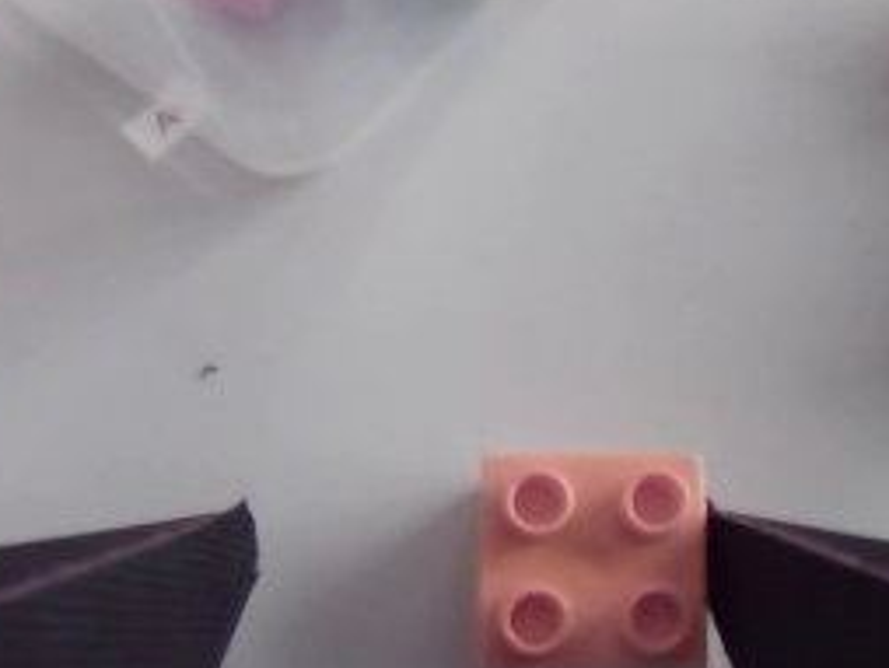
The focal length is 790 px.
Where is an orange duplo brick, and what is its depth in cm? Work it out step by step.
Location: (596, 564)
Endpoints: (477, 566), (705, 566)
Size in pixels = 705 - 477 = 228 px
Actual size ≈ 3.1 cm
Distance from the camera = focal length × actual size / size in pixels = 790 × 3.1 / 228 = 10.7 cm
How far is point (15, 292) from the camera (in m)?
0.15
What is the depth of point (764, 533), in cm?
8.3
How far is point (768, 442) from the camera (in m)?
0.13
